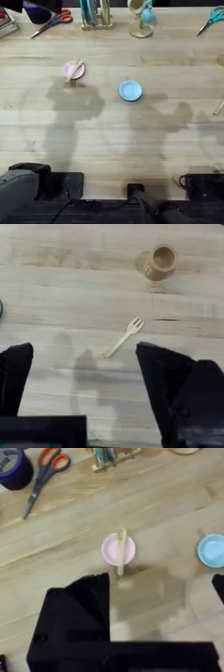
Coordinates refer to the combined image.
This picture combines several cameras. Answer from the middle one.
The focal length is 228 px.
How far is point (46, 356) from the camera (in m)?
0.498
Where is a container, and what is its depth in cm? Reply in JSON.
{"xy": [159, 262], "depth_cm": 48.8}
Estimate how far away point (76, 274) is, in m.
0.515
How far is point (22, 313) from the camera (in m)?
0.509
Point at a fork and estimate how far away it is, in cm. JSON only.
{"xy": [123, 338], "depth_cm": 49.3}
